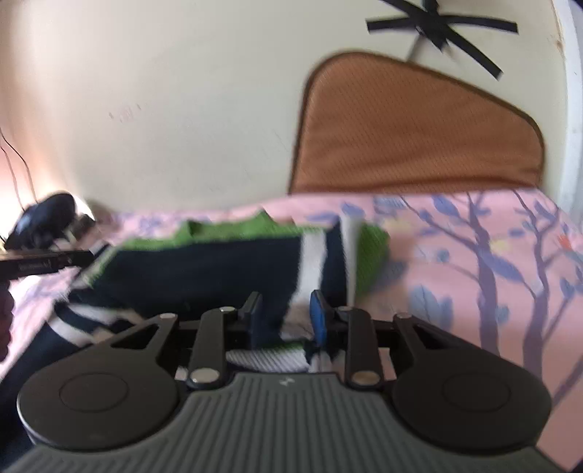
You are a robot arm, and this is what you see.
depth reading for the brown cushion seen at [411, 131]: 31.1 centimeters.
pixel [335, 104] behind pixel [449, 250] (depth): 9.3 centimeters.
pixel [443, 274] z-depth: 20.1 centimeters.
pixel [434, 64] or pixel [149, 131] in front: Pixel [434, 64].
